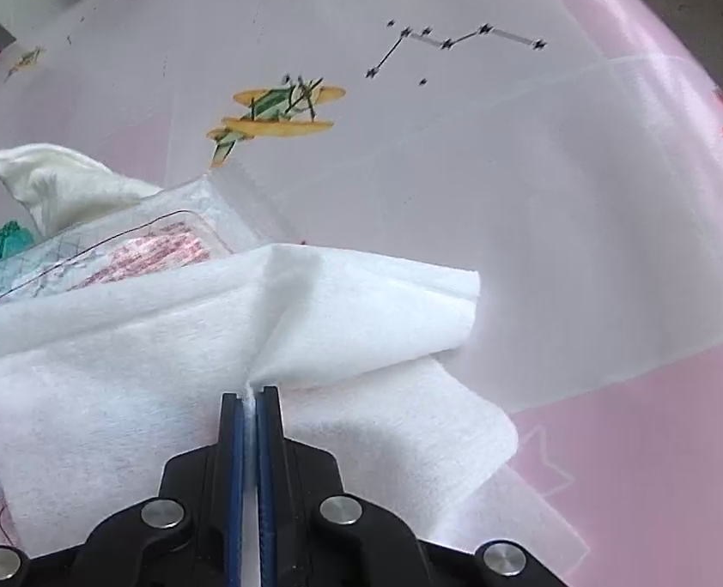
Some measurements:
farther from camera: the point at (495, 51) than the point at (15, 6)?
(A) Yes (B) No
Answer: (B) No
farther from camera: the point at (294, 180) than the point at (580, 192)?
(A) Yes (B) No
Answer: (A) Yes
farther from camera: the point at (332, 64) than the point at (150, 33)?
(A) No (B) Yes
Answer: (A) No
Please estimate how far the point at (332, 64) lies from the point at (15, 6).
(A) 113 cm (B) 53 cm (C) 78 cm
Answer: (C) 78 cm
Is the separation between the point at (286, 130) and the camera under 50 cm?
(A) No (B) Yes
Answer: (B) Yes
